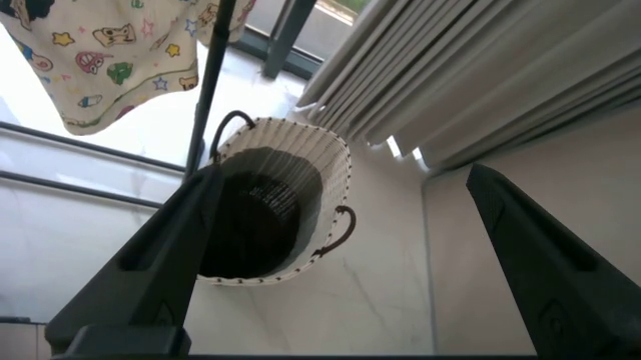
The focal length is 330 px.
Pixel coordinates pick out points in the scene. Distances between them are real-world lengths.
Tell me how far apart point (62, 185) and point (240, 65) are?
72.5 cm

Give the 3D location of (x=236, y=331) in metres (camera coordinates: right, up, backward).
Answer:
(-0.253, -0.478, -1.010)

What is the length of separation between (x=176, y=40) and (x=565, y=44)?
3.840ft

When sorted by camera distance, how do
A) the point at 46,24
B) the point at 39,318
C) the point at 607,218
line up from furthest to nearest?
the point at 607,218
the point at 39,318
the point at 46,24

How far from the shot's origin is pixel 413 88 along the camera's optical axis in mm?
1244

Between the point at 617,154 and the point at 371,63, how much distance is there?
0.896m

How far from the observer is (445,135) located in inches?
60.20

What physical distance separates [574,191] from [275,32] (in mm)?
1249

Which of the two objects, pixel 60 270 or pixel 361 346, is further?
pixel 361 346

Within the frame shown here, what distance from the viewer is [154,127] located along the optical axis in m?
1.002

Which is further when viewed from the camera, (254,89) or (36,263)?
(254,89)

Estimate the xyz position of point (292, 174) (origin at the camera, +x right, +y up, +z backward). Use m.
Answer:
(-0.082, 0.018, -1.085)

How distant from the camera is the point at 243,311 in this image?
3.433ft

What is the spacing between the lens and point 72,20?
449 millimetres

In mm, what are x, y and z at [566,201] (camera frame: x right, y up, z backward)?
(910, -79, -1163)

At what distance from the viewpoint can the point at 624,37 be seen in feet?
3.218

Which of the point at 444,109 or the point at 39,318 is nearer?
the point at 39,318

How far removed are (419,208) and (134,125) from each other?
4.202ft

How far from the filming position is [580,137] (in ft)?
3.915

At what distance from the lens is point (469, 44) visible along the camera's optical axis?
1109 mm

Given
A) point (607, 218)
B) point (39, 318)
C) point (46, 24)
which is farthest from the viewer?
point (607, 218)

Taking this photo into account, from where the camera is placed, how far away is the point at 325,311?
1.191 meters

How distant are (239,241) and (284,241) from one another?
0.158 metres
